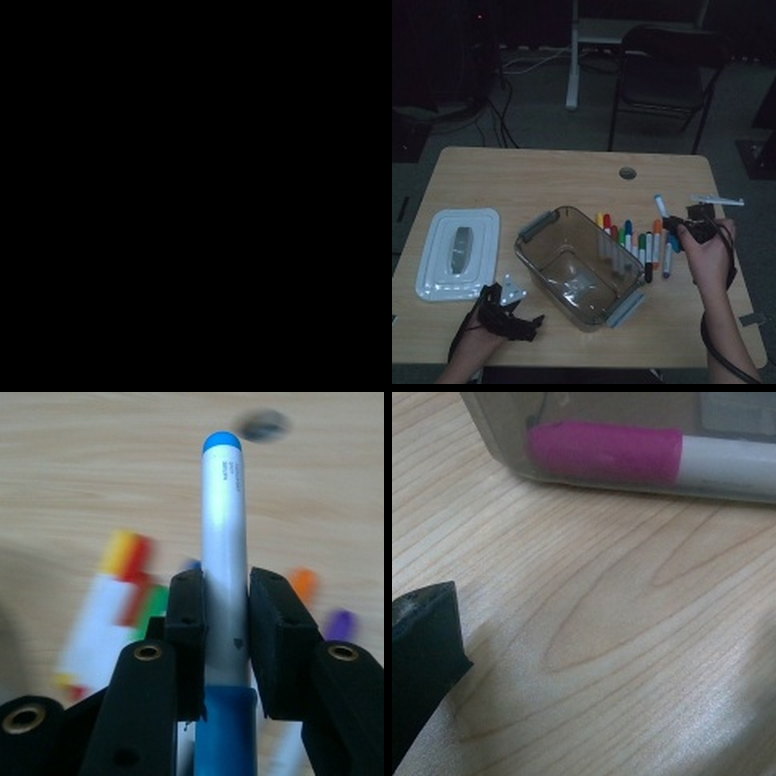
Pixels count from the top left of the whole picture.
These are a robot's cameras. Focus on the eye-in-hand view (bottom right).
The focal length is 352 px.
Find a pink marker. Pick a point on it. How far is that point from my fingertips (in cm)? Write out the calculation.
Where the fingertips would meet: at (629, 609), depth ≈ 11.4 cm
Pink marker: at (606, 454), depth ≈ 10.5 cm
Forward = object depth - fingertip depth = 10.5 - 11.4 = -0.9 cm
Right of the fingertips ≈ -0.8 cm
Down from the fingertips ≈ -4.7 cm
Straight-line distance = sqrt(forward^2 + right^2 + down^2) = sqrt((-0.9)^2 + (-0.8)^2 + (-4.7)^2) = 4.9 cm
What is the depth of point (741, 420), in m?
0.101
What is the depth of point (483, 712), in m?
0.093
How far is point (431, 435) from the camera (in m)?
0.132
